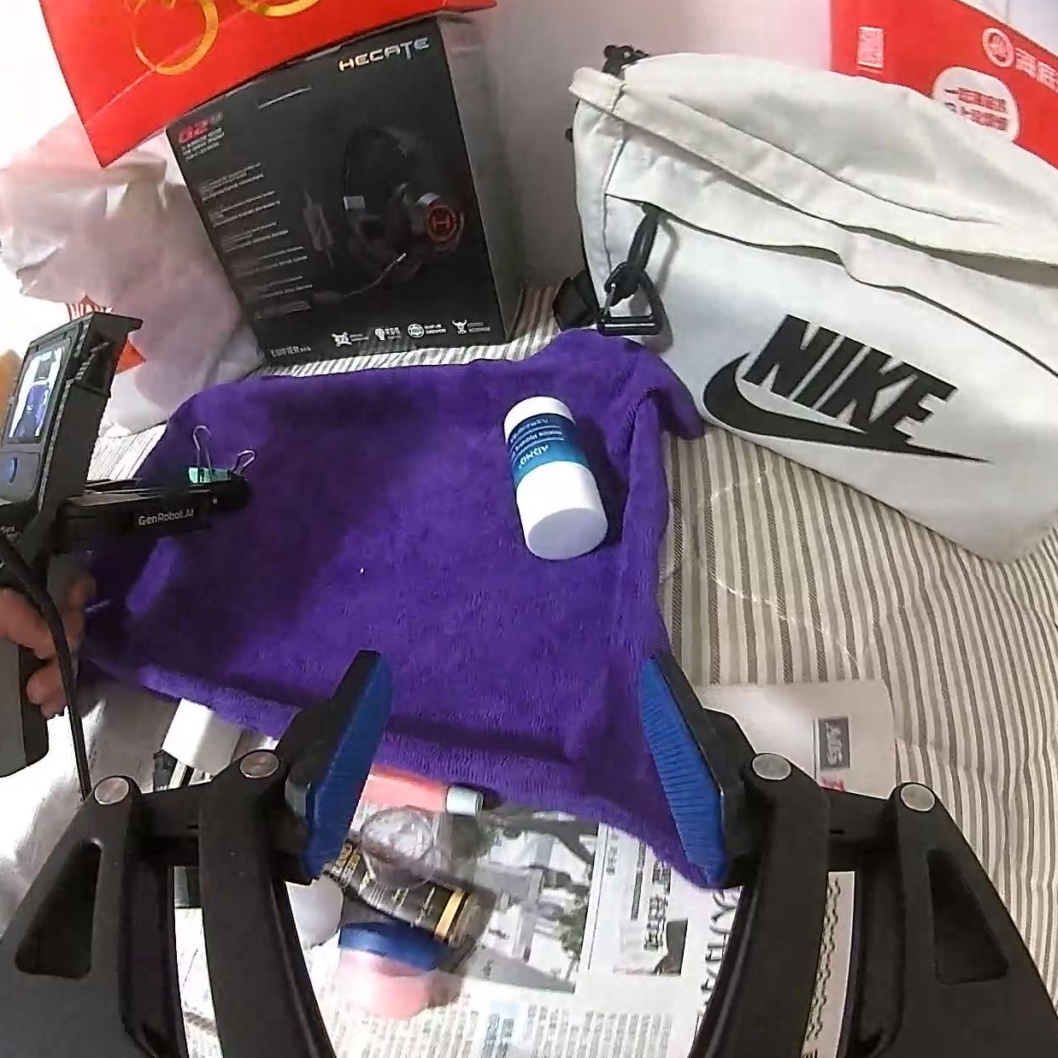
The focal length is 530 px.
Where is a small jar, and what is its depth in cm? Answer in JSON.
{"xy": [563, 515], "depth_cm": 21.3}
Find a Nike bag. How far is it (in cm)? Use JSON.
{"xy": [872, 288], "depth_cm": 16.2}
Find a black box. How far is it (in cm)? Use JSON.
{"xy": [349, 184], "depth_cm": 26.8}
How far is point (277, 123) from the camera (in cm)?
23.0
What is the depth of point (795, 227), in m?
0.18
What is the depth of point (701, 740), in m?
0.08
